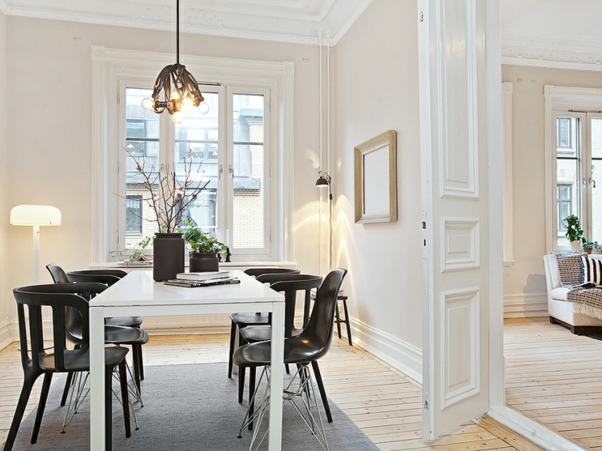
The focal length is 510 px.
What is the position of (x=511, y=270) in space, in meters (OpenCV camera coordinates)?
(2.61, 0.56, 6.24)

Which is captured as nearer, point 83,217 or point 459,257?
point 459,257

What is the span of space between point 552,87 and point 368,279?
378 centimetres

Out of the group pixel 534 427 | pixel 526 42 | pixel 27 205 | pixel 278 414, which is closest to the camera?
pixel 278 414

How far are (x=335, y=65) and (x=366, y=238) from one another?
2169 millimetres

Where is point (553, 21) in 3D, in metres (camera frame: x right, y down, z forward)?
(2.88, -2.33, 5.75)

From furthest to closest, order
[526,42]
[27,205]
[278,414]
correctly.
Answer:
[526,42], [27,205], [278,414]

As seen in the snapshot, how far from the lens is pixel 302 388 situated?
8.87 feet

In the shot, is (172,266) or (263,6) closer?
(172,266)

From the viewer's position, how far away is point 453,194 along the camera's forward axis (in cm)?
275

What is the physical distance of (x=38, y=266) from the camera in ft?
15.2

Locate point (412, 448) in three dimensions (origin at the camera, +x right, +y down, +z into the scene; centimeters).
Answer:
(56, 111, 252)

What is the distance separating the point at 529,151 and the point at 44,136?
5.55 meters

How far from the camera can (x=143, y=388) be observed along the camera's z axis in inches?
136

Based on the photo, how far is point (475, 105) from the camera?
2964 millimetres

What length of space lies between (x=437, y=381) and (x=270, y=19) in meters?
4.33

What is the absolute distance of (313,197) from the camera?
5.65 meters

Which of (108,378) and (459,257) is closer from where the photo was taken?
(108,378)

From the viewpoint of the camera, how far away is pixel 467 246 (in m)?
2.85

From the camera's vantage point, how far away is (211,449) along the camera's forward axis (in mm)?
2470

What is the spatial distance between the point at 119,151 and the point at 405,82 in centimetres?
314

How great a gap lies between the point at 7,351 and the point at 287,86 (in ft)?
12.5

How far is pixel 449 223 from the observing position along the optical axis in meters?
2.71
